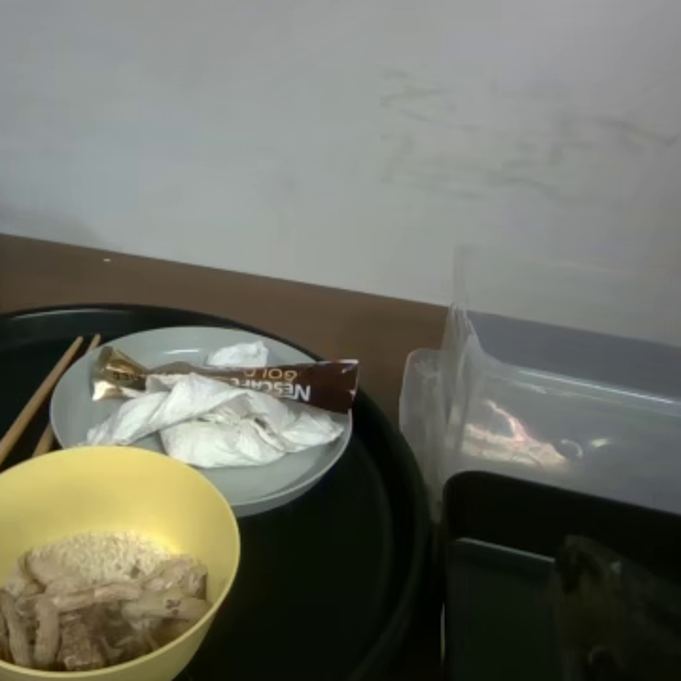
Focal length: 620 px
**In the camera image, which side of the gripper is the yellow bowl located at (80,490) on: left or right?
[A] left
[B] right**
A

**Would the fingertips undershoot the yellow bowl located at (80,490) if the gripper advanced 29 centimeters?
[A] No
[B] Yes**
A

